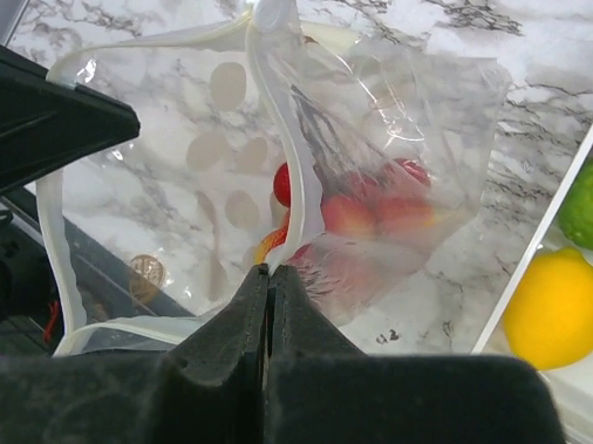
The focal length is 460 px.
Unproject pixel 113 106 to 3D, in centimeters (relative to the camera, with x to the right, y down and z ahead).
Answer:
(-8.7, -5.5, 21.6)

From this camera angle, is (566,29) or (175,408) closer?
(175,408)

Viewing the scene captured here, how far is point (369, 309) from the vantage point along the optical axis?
1.355 ft

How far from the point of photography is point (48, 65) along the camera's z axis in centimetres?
55.4

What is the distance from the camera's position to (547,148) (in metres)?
0.380

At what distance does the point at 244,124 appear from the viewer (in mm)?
467

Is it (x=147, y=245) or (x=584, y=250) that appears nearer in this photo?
(x=584, y=250)

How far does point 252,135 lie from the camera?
0.463 meters

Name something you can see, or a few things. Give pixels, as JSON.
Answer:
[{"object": "zipper", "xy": [266, 107]}]

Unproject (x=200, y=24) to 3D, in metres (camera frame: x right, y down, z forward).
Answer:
(-0.104, -0.215, 0.493)

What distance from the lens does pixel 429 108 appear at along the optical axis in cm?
41.0

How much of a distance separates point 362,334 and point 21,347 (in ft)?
1.297

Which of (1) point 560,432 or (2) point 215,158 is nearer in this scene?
(1) point 560,432

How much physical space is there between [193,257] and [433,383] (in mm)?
455

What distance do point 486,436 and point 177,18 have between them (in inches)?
21.67

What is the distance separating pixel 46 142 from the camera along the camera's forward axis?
0.208 metres

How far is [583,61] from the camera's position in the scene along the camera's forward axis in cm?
37.8

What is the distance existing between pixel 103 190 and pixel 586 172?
1.516ft
